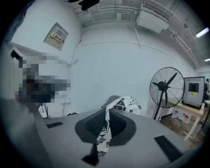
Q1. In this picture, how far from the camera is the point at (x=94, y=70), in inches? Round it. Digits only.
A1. 46

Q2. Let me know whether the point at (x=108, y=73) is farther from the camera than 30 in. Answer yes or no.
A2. Yes.

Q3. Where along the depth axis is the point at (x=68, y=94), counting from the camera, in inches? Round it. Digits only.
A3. 45

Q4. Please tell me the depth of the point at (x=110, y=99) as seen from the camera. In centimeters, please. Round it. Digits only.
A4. 101

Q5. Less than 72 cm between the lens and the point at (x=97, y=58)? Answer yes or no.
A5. No.

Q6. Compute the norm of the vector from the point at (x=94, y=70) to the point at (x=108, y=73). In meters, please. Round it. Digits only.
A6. 0.35

